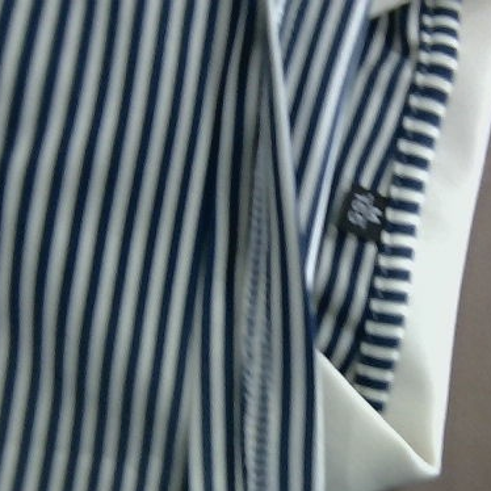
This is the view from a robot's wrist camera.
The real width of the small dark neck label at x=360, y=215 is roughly 0.013 meters.
